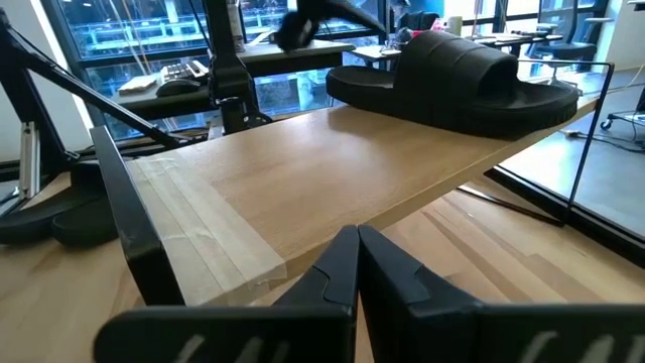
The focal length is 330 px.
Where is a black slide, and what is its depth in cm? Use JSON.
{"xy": [454, 90], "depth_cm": 26.0}
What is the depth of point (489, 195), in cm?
45.8
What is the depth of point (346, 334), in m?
0.036
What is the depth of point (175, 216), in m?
0.185
